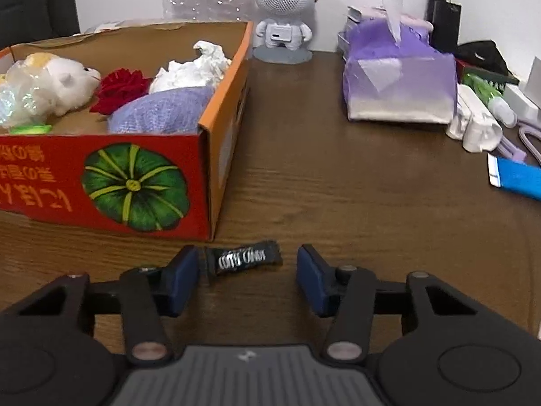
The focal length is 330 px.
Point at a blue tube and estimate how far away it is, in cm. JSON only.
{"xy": [509, 170], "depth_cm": 22.3}
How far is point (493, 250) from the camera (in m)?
0.17
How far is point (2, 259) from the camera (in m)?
0.17
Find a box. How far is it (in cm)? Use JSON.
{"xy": [33, 176], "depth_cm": 16.2}
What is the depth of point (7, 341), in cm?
4.9
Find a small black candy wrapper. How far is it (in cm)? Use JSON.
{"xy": [221, 261], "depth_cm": 16.7}
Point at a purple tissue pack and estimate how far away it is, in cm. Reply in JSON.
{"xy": [390, 81], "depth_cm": 25.5}
